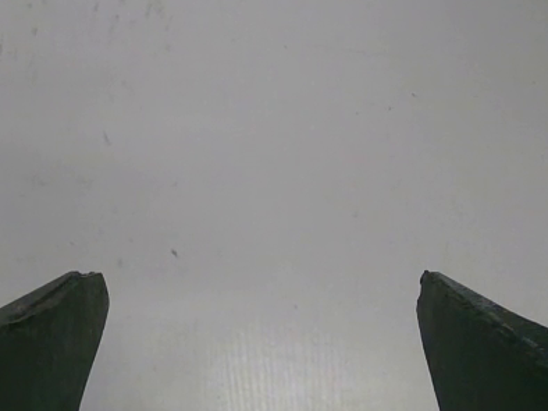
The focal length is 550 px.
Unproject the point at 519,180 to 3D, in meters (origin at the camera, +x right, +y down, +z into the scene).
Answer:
(0.201, -0.020, 0.451)

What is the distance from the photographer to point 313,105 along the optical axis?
1.370 feet

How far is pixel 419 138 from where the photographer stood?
0.436 meters

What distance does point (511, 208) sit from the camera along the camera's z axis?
0.440m

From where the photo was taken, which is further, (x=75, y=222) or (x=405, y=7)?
(x=405, y=7)

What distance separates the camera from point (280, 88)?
1.359 ft

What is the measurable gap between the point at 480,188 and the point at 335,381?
0.638 ft

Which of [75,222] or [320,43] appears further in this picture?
[320,43]

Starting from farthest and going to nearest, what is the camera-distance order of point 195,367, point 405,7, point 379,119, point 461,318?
point 405,7, point 379,119, point 195,367, point 461,318

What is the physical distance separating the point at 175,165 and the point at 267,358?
0.143m

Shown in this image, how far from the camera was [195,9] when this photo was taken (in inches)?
16.31

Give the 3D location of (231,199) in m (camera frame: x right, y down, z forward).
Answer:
(-0.029, -0.004, 0.376)

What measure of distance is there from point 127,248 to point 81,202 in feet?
0.138

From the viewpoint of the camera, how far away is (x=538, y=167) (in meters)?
0.461

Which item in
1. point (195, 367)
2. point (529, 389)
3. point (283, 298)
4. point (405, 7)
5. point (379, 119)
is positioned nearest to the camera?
point (529, 389)

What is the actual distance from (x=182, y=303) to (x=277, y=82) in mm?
180

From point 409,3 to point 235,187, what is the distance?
236 millimetres

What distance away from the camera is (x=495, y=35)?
0.493 metres

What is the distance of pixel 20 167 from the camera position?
0.343 m

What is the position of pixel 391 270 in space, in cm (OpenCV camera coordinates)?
(8.4, 4.7, 39.4)

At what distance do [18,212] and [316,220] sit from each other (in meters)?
0.197

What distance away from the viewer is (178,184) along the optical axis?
0.369 metres

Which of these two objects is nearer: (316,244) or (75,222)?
(75,222)
